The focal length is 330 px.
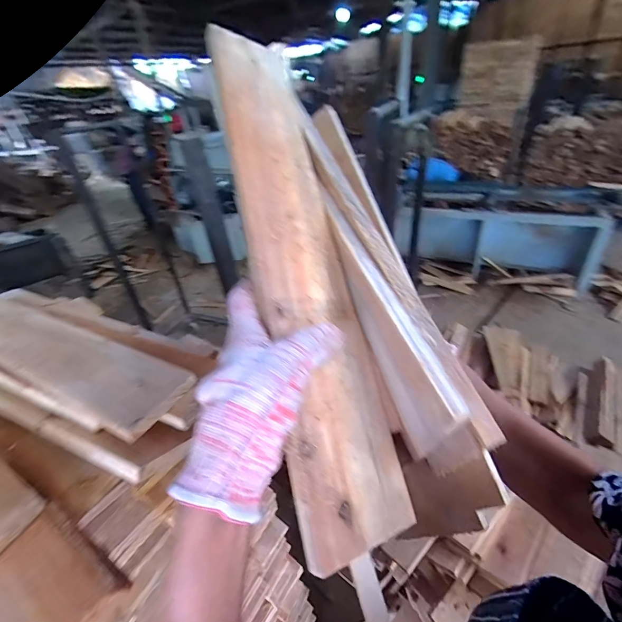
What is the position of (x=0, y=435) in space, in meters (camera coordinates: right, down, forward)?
(-0.339, 0.136, 0.363)

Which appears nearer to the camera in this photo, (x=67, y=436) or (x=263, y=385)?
(x=263, y=385)

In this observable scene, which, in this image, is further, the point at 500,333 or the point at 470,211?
the point at 470,211

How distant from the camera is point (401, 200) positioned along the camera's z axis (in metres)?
2.717

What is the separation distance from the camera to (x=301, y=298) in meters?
0.266

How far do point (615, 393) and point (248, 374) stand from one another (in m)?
1.816

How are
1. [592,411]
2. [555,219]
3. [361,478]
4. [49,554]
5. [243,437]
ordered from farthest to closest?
[555,219], [592,411], [49,554], [361,478], [243,437]

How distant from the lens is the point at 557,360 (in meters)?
1.670

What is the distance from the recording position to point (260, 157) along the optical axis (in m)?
0.309

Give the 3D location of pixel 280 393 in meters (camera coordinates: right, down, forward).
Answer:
(-0.018, 0.049, 0.197)

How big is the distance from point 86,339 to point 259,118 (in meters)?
0.328

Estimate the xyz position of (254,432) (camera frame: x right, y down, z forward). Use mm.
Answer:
(-32, 69, 190)

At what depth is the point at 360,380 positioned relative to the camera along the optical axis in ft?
0.862

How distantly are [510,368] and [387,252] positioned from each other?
1584 millimetres

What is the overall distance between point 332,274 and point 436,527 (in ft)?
0.752

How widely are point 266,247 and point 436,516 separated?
26.1 centimetres

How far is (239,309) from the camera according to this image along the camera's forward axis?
0.245m

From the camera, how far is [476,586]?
0.738 m

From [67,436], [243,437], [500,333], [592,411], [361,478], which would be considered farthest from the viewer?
[500,333]

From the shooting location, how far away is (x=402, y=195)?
2654mm

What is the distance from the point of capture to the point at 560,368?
64.18 inches

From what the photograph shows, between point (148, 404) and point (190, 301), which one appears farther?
point (190, 301)

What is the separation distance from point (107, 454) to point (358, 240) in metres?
0.295
